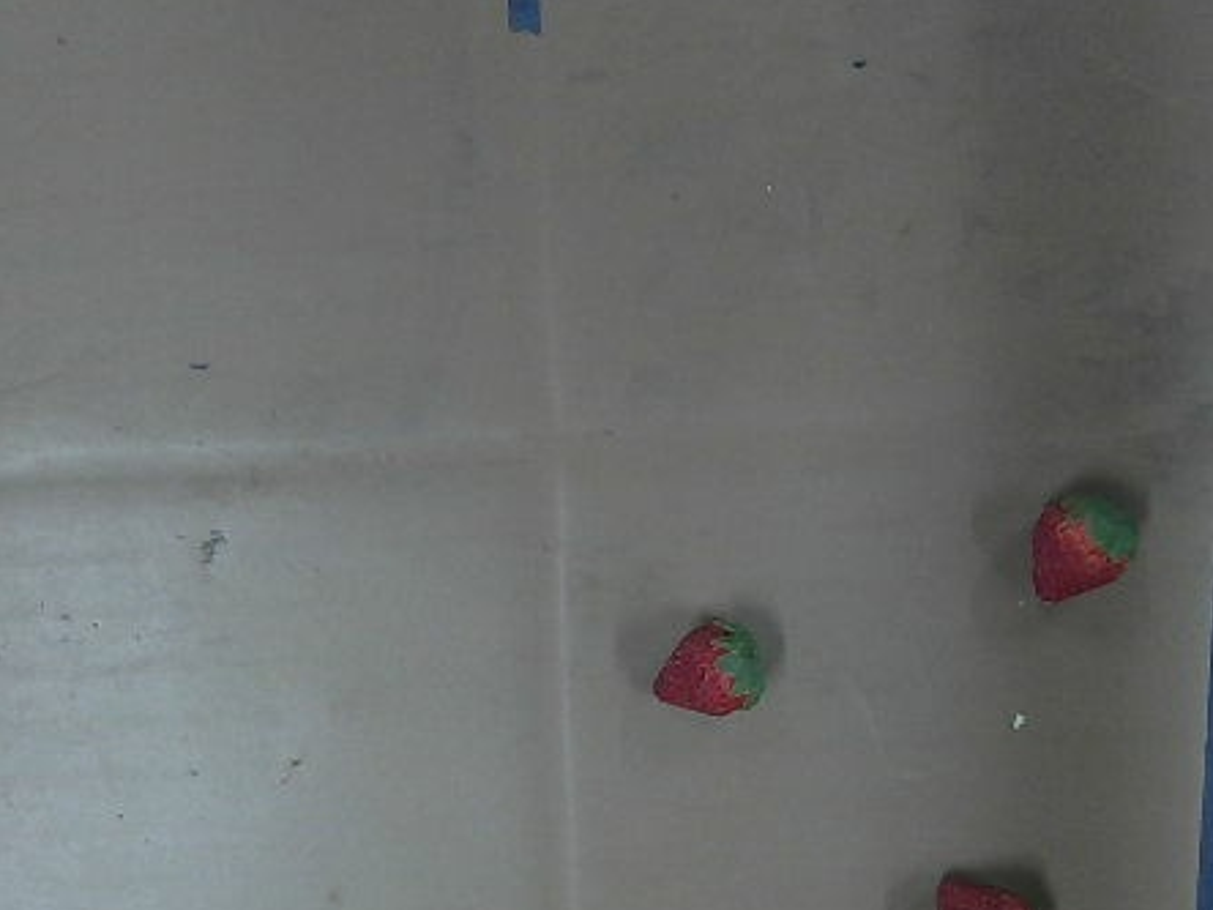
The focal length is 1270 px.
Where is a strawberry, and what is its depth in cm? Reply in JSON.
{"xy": [714, 676], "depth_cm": 41.8}
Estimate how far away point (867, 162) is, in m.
0.42
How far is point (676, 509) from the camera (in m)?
0.44
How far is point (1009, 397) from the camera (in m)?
0.43
